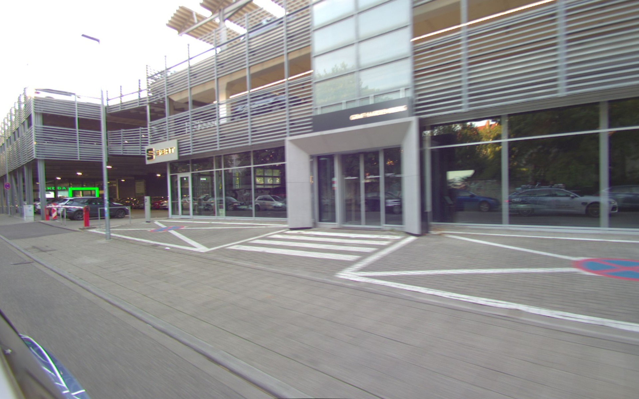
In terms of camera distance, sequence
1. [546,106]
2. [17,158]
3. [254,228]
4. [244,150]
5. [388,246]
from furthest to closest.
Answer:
[17,158], [244,150], [254,228], [546,106], [388,246]

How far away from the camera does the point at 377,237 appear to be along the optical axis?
895 cm

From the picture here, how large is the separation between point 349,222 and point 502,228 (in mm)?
5392

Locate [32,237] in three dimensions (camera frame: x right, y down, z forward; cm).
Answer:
(-1245, 168, 1464)

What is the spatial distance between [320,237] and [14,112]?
109ft

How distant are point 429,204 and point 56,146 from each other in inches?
1030

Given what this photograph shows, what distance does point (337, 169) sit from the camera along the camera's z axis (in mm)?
11060

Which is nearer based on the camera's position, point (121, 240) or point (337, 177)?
point (337, 177)

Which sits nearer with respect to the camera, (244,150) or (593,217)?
(593,217)

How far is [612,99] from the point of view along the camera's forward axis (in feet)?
26.5

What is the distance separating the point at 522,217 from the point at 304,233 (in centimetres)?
617

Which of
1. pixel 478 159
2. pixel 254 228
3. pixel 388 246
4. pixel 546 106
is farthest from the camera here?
pixel 254 228

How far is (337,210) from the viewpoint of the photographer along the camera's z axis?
435 inches

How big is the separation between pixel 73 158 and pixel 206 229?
78.9ft

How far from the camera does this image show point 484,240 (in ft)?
25.2

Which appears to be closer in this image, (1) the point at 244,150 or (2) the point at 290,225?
(2) the point at 290,225

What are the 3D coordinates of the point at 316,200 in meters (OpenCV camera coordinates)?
(0.05, 0.08, 11.61)

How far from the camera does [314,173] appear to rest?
38.0 feet

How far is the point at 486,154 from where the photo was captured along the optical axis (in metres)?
9.43

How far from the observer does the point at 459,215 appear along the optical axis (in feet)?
32.6

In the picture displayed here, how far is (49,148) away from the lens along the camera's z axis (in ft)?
78.6

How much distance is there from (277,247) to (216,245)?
6.83 ft

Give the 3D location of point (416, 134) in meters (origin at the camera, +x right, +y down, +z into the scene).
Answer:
(2.63, -1.59, 8.57)
